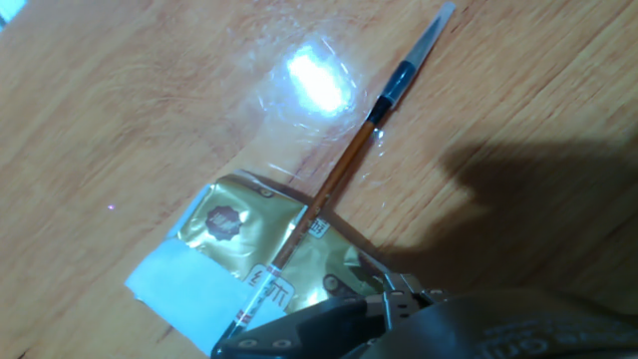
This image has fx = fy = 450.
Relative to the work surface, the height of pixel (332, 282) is 0.052 m.
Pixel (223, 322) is 0.057 m above the work surface.
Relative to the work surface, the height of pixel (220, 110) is 0.000 m.
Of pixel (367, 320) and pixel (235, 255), pixel (235, 255) is lower.
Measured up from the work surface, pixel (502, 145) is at 0.000 m.
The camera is 0.286 m above the work surface.
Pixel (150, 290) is 0.055 m above the work surface.
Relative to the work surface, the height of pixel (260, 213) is 0.048 m.
